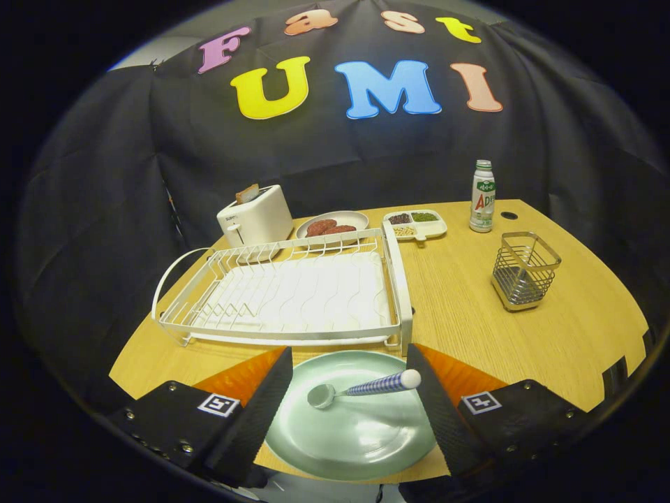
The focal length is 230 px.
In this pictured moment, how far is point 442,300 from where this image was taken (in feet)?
1.029

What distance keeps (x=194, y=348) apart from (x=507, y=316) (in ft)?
1.653

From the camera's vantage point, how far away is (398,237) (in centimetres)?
50.3

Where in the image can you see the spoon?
(363, 388)

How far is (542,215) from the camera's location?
0.476 metres

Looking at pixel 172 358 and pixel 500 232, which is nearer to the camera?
pixel 172 358

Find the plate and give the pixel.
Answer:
(354,440)

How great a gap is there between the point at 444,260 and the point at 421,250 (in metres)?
0.063

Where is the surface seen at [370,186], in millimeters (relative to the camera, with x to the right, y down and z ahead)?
(127, -270, 793)

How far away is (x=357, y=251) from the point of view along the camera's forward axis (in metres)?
0.488

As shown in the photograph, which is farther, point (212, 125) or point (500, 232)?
point (212, 125)

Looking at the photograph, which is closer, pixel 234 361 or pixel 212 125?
pixel 234 361

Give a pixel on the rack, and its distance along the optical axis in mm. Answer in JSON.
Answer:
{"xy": [290, 293], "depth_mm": 403}

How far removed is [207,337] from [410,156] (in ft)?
2.756

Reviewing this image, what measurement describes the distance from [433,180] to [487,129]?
1.182 ft

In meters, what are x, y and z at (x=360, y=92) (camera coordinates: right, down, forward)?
(0.074, -0.653, 0.621)

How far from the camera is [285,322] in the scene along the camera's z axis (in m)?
0.338

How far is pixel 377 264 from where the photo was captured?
1.398 feet

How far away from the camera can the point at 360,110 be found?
0.657m

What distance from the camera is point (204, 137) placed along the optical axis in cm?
72.6
